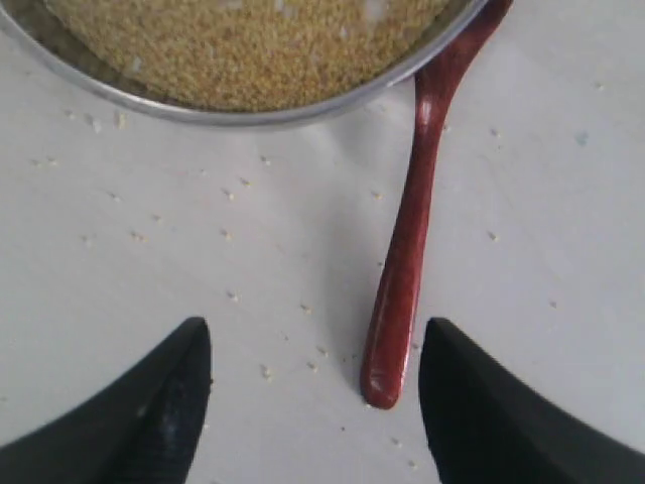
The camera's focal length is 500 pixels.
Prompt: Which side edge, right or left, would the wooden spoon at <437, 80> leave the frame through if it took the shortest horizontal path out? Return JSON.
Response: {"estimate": "right"}

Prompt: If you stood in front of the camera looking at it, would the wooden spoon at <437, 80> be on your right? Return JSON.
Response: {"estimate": "no"}

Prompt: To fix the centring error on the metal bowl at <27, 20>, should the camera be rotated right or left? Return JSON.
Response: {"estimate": "left"}

